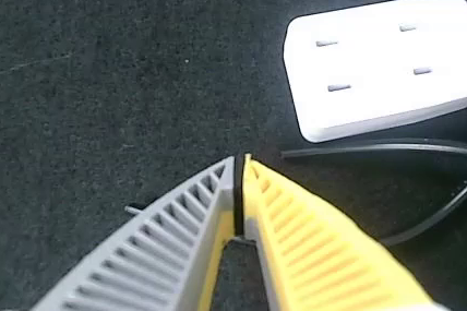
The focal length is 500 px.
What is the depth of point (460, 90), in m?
0.124
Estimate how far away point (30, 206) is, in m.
0.147
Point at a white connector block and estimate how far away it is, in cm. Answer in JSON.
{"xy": [391, 63], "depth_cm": 12.5}
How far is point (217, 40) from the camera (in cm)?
15.0
